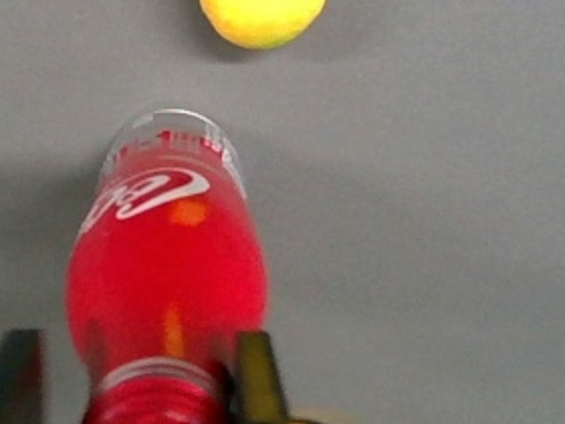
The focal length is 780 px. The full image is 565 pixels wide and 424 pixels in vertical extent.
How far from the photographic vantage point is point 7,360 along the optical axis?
0.134 metres

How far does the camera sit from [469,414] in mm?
357

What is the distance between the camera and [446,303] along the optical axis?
1.110 feet

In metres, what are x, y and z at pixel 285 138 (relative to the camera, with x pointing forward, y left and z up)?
(0.304, -0.001, 0.029)

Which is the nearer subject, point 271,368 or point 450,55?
point 271,368

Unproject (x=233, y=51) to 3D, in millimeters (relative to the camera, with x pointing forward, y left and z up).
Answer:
(290, 19, 61)

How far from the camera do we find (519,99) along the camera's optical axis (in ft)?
1.028

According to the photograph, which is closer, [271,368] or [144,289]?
[271,368]

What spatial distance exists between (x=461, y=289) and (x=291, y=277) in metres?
0.070

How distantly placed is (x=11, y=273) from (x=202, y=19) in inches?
4.99

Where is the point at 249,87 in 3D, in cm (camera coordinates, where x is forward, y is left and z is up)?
(29.5, 1.3, 4.7)

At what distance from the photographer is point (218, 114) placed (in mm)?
297

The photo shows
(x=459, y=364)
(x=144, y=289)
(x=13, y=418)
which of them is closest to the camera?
(x=13, y=418)

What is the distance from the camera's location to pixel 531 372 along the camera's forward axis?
35.5 cm

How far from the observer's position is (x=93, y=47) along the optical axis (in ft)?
0.921

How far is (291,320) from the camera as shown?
0.330 metres

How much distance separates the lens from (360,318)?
33.5 cm

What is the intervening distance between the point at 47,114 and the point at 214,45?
69 mm

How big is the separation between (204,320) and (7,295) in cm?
17.7

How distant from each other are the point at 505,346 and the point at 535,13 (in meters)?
0.138

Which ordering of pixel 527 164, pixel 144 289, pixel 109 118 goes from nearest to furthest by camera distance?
pixel 144 289 < pixel 109 118 < pixel 527 164

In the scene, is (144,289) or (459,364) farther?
(459,364)

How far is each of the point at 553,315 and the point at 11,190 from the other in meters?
0.228
